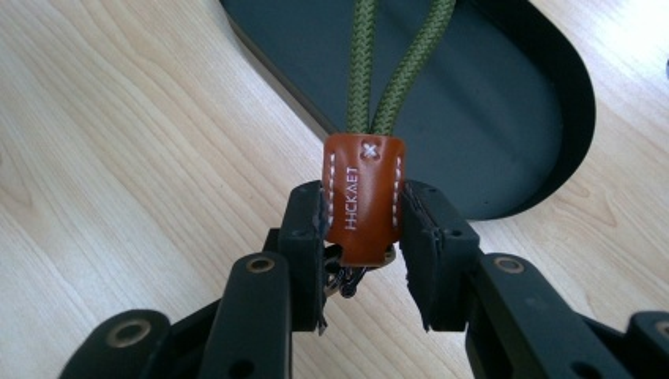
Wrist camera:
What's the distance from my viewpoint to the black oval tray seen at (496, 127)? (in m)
About 0.239 m.
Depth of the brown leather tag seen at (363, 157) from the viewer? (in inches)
Around 3.3 in.
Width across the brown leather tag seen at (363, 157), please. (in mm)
About 19 mm, judging by the image.
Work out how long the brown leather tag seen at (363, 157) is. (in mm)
33 mm, roughly.
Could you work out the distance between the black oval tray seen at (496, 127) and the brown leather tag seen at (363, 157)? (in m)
It comes to 0.192 m.
